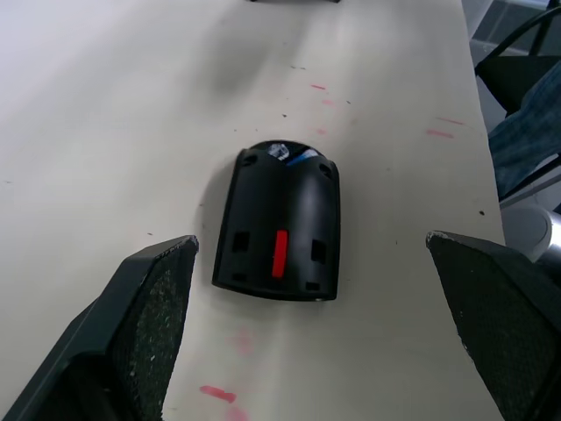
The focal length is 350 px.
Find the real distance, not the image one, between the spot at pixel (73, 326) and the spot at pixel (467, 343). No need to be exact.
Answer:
about 9 centimetres
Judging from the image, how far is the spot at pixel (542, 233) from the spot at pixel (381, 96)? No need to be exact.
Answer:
about 24 centimetres
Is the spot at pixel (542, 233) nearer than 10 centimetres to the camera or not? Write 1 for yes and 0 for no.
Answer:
0
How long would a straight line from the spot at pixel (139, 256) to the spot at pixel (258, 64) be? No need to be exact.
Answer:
about 23 centimetres
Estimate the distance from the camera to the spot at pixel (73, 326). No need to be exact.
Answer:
about 6 centimetres
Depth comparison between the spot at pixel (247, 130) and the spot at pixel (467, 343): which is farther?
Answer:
the spot at pixel (247, 130)
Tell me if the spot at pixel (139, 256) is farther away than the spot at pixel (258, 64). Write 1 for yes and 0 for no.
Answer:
0
